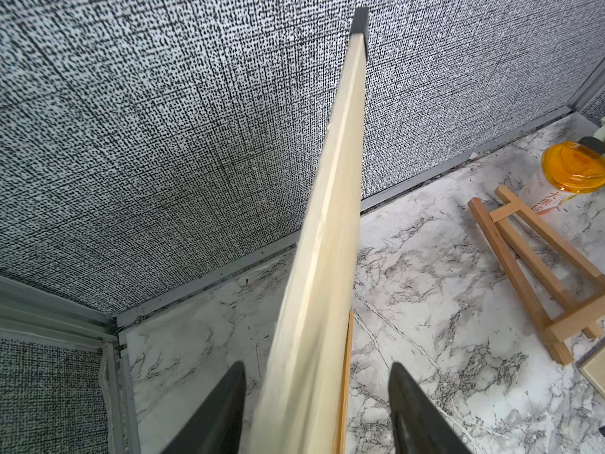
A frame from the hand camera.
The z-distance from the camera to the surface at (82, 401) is 360 mm.
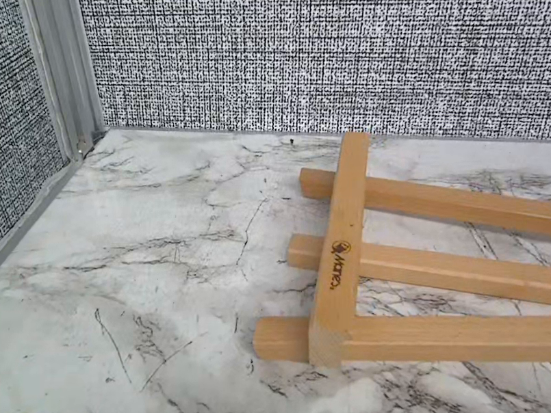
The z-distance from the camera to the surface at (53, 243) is 325 mm.
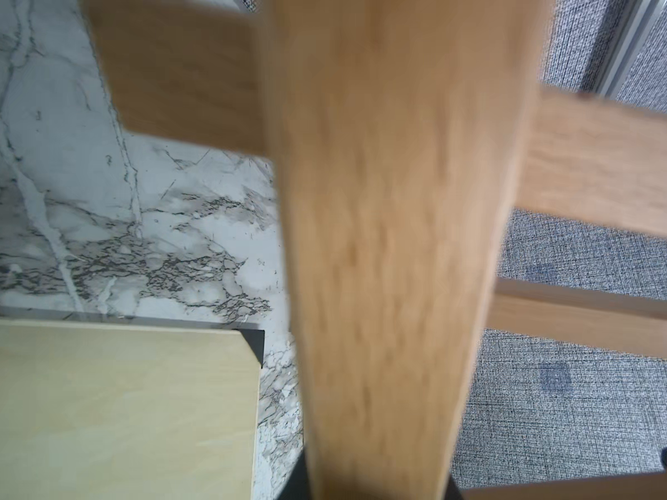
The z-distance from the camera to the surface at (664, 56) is 420 mm.
